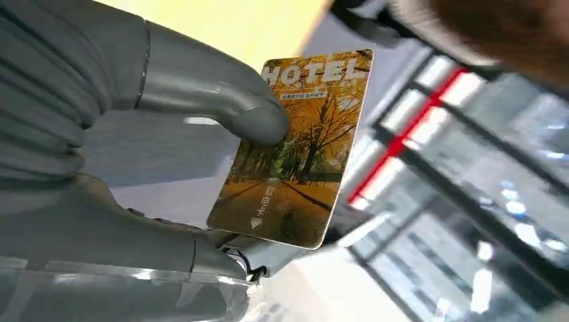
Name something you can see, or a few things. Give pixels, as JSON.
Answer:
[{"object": "hotel card", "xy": [295, 147]}]

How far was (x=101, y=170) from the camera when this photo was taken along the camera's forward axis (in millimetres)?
1484

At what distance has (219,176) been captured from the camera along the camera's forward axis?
2.225m
